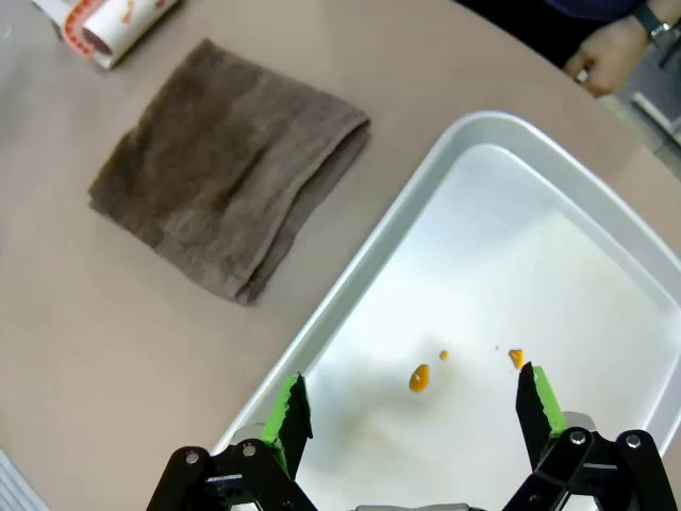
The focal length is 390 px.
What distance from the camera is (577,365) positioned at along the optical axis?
23.4cm

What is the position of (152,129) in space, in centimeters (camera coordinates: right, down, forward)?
(-13.6, -10.3, 25.7)

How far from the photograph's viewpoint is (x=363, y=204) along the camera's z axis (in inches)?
10.06

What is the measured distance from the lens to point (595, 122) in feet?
0.870

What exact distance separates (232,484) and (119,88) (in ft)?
1.080

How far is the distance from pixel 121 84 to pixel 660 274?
19.05 inches

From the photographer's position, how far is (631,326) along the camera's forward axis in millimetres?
237

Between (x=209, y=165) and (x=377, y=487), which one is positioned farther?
(x=209, y=165)

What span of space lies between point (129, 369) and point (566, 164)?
34.4cm

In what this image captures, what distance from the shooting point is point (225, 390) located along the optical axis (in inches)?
9.36

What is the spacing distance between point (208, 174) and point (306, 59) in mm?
122

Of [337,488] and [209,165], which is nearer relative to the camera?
[337,488]

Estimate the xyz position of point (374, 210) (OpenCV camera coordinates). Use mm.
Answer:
(26, -38, 255)

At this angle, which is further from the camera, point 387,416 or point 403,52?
point 403,52

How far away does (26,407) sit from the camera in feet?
0.774

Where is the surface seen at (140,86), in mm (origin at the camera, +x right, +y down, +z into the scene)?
(-165, -153, 277)

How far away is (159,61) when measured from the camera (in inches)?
11.07

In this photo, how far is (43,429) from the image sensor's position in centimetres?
23.3

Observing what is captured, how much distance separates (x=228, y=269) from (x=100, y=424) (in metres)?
0.157

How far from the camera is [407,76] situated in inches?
10.70

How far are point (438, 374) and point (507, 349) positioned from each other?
0.164 ft
